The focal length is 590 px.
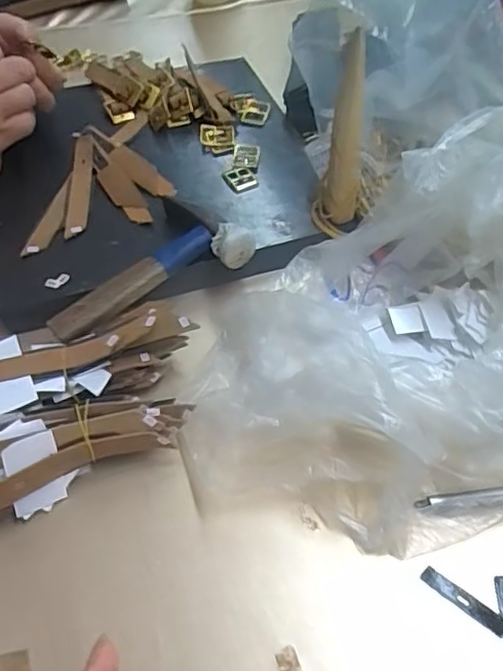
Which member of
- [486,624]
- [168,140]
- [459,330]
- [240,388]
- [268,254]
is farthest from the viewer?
[168,140]

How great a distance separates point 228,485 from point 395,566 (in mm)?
113

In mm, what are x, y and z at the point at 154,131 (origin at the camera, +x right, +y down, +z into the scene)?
(-92, -194, 590)

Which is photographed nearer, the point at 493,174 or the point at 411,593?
the point at 411,593

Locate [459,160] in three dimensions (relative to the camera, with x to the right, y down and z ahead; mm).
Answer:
(144, -120, 414)

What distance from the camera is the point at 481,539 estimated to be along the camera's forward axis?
34.8 cm

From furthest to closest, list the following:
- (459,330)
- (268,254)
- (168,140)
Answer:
(168,140)
(268,254)
(459,330)

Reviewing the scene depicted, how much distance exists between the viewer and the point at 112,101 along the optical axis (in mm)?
610

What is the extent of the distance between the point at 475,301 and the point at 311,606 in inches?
9.99

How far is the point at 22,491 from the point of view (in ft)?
1.158

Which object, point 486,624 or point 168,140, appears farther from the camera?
point 168,140

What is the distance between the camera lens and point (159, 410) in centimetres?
38.3

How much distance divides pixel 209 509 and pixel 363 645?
0.120 m

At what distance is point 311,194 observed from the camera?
52.6 cm

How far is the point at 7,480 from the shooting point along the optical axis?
35.0 centimetres

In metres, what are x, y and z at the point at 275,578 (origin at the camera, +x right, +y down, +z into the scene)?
(0.014, 0.143, 0.341)

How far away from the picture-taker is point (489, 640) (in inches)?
12.36

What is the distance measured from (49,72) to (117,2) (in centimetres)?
31.7

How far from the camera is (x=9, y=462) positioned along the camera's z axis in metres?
0.349

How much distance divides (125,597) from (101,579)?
1.9 cm

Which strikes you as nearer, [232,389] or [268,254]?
[232,389]

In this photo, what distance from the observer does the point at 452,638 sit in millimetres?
317

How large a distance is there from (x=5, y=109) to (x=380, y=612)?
18.06 inches
